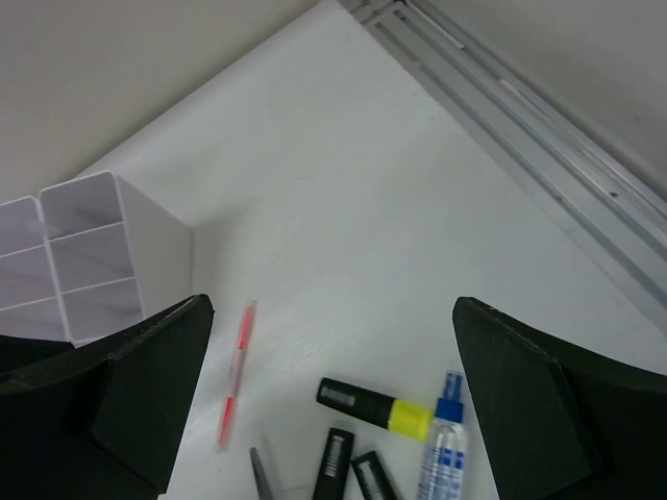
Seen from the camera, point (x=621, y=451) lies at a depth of 62 mm.
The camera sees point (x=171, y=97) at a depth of 601 mm.
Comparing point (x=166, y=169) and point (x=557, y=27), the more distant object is point (x=166, y=169).
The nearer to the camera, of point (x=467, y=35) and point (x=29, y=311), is point (x=29, y=311).
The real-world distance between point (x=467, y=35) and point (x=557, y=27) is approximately 140 mm.
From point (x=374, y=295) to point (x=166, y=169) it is 345 mm.
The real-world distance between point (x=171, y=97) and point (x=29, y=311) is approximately 347 mm.
